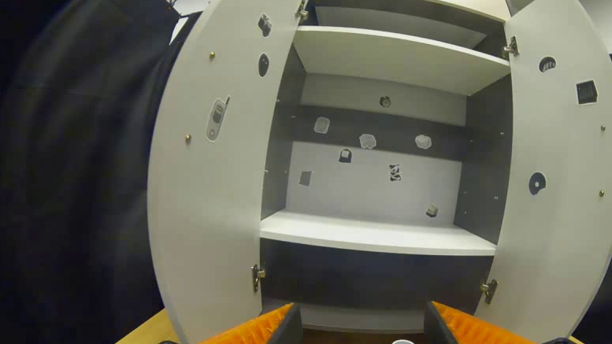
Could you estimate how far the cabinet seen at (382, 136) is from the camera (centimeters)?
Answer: 66.4
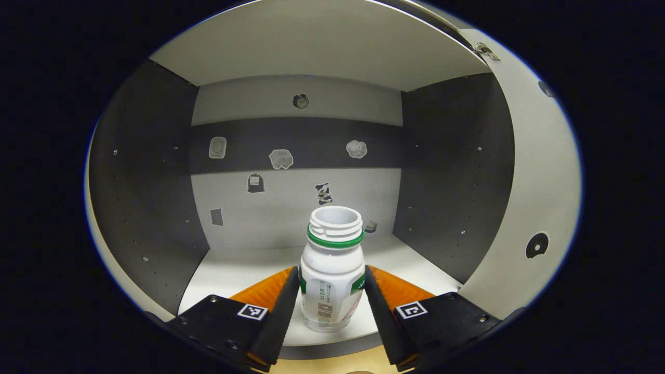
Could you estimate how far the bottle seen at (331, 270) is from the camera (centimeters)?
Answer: 9.4
